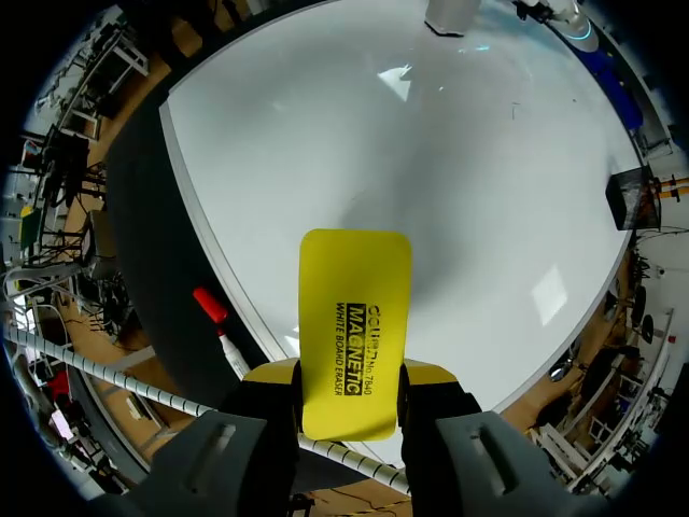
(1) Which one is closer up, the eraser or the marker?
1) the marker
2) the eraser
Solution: 2)
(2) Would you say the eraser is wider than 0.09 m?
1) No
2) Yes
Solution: 1)
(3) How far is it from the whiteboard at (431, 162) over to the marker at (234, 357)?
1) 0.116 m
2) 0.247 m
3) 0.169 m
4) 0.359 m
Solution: 2)
